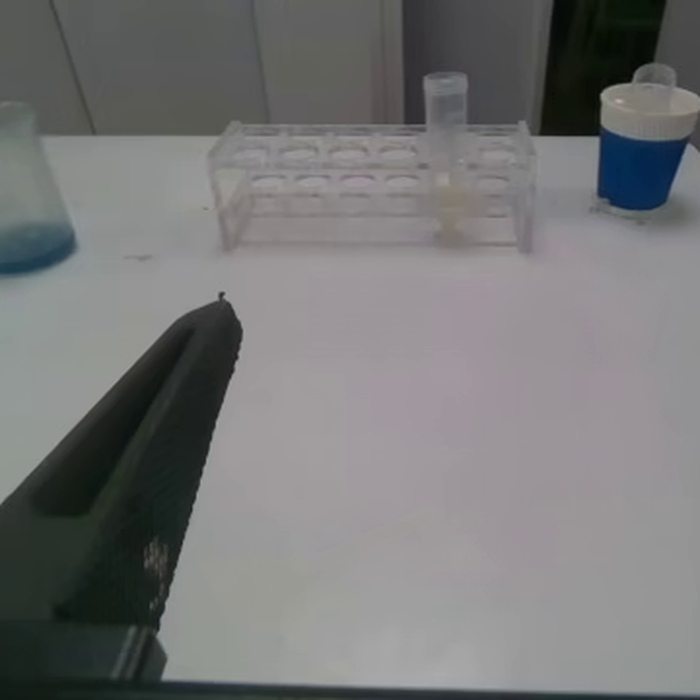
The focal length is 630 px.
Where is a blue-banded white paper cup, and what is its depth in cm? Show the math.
Location: (646, 125)
Endpoints: (646, 210), (653, 85)
Span in the image = √((653 − 646)² + (210 − 85)²) = 125 px
Real span ≈ 9.6 cm
Depth = focal length × real span ÷ span in the image = 630 × 9.6 ÷ 125 = 48.4 cm
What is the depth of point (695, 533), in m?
0.29
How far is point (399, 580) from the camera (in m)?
0.28
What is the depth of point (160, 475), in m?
0.09
